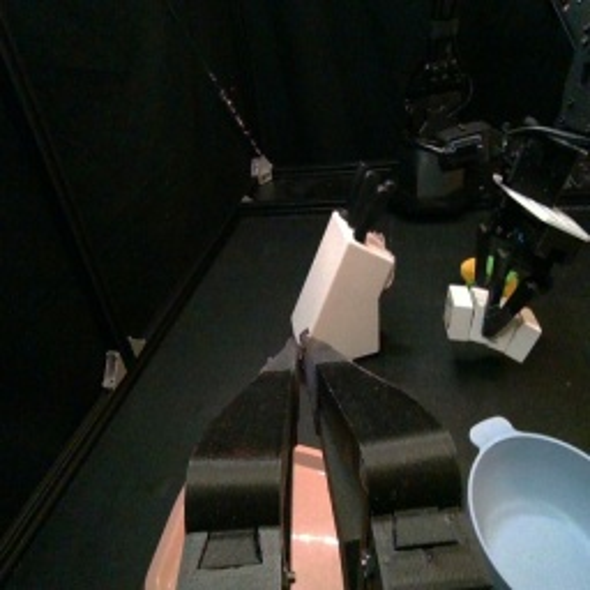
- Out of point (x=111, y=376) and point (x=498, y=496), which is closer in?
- Point (x=498, y=496)
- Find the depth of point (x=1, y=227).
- About 446 mm
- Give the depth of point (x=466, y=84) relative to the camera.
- About 889 mm
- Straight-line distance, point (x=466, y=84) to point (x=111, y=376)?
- About 931 mm
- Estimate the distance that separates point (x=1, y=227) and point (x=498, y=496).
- About 620 mm
